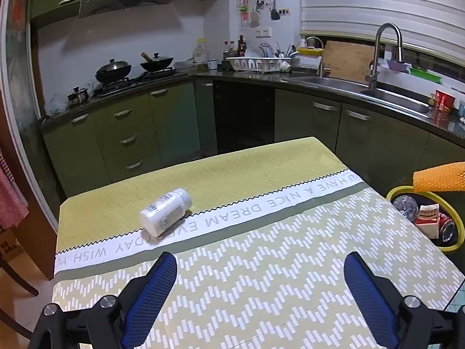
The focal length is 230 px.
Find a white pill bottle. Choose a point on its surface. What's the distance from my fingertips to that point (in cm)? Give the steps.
Where the fingertips would meet: at (259, 254), depth ≈ 13.1 cm
White pill bottle: at (166, 211), depth ≈ 32.2 cm
Ahead = object depth − fingertip depth = 32.2 − 13.1 = 19.1 cm
Right of the fingertips ≈ -14.1 cm
Down from the fingertips ≈ -0.9 cm
Total distance = √(ahead² + right² + down²) = √(19.1² + (-14.1)² + (-0.9)²) = 23.8 cm
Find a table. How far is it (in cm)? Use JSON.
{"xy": [262, 322], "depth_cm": 22.6}
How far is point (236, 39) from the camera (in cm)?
177.2
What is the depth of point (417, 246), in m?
0.302
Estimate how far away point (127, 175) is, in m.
1.613
